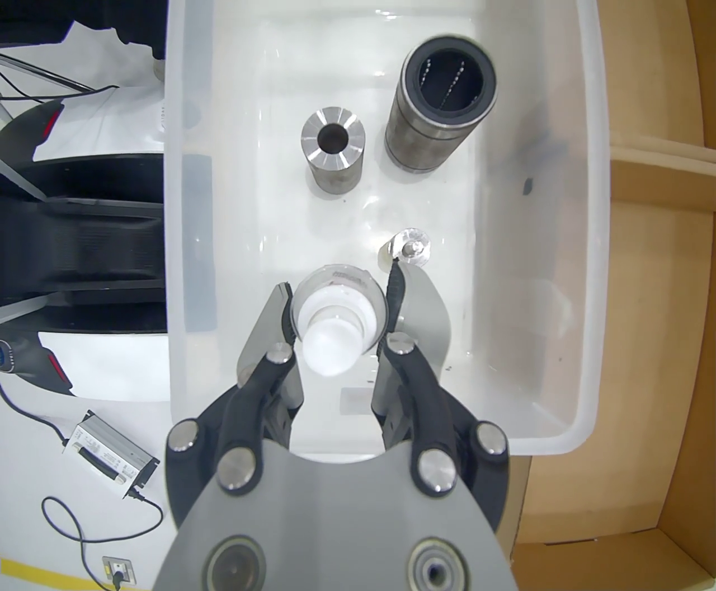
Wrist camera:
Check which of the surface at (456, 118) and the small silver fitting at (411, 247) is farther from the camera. the small silver fitting at (411, 247)
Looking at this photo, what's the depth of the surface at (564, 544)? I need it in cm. 21.7cm
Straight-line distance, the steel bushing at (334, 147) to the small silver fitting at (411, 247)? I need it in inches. 3.0in
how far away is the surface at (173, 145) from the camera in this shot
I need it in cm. 11.0cm
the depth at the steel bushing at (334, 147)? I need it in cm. 16.3cm
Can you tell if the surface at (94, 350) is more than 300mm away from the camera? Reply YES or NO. YES
